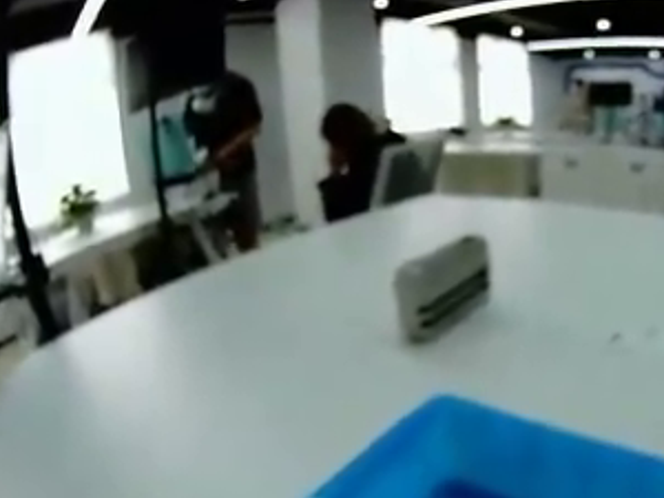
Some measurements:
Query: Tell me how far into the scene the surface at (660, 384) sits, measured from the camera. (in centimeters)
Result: about 26.2 centimeters
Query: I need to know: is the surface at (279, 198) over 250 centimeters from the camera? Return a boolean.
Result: true
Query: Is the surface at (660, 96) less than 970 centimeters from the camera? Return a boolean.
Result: true
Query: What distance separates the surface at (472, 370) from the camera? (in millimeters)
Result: about 338 millimeters
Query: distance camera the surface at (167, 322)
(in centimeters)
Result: about 60.1 centimeters
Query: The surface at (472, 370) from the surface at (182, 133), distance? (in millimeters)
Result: about 1728 millimeters
